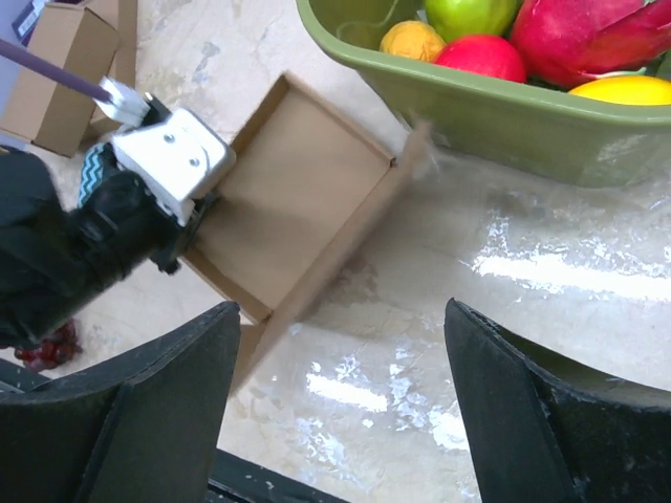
Operator: How far do the fingertips need to slide left or right to match up with the olive-green plastic bin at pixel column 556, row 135, in millimeters?
Robot: 120 mm right
Operator: Along the line the hand is pointing, how far ahead of the fingertips does the pink dragon fruit lie, in millimeters?
Robot: approx. 191 mm
Operator: How far left or right should I steer the arm to line up with the pink dragon fruit, in millimeters?
Robot: 147 mm right
Operator: Am I to the right of the plain brown cardboard paper box at pixel column 310, row 183, meaning I should slide left? Answer yes or no.
Robot: yes
Operator: How far must the end effector move forward until its tips are level with the plain brown cardboard paper box at pixel column 310, row 183, in millimeters?
Robot: approx. 248 mm
Operator: Would a 200 mm advance of the TCP along its approach vector fall short of the olive-green plastic bin? Answer yes or no.
Robot: no
